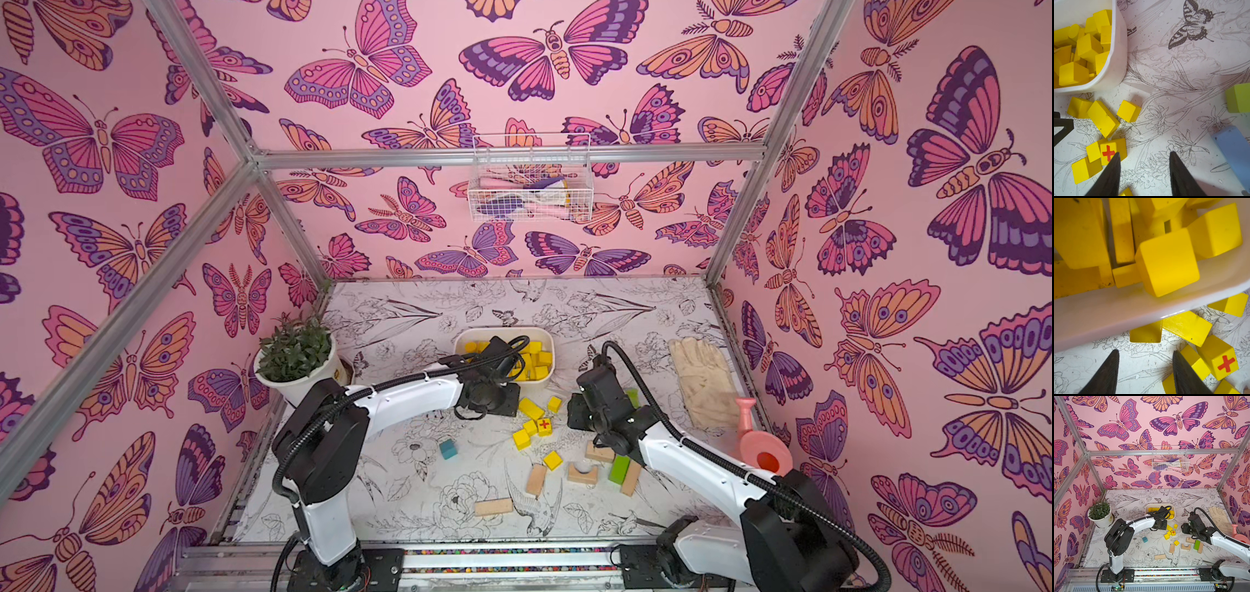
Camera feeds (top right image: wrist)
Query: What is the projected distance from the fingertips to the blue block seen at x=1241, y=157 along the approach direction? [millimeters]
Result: Roughly 21 mm
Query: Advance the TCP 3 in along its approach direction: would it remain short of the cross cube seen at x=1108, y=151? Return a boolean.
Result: False
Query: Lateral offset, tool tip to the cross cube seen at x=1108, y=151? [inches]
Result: 2.1 in to the left
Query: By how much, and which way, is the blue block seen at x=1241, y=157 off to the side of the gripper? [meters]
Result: 0.109 m to the right
